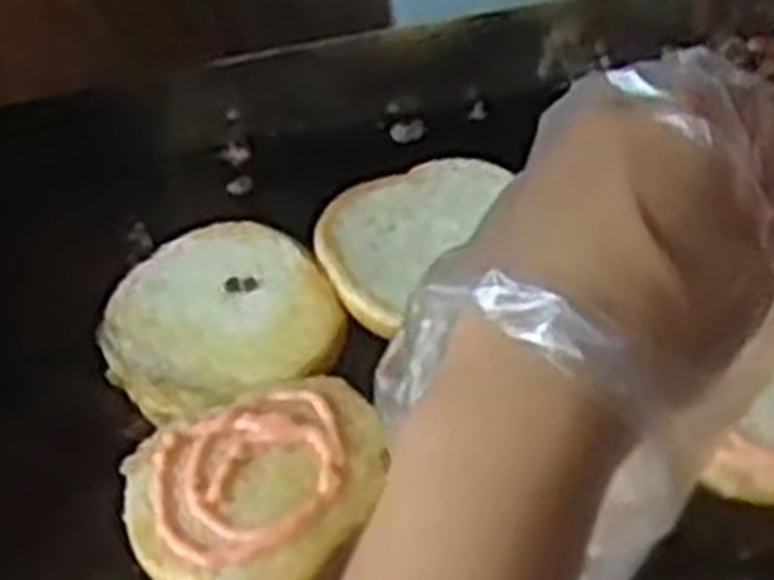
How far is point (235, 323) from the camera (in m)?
0.494
